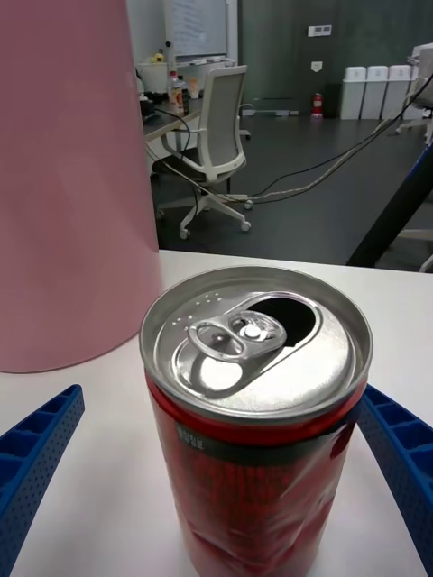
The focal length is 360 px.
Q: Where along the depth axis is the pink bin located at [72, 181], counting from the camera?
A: about 165 millimetres
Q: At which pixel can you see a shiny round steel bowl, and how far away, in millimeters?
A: I can't see the shiny round steel bowl here.
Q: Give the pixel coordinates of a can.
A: [262, 424]
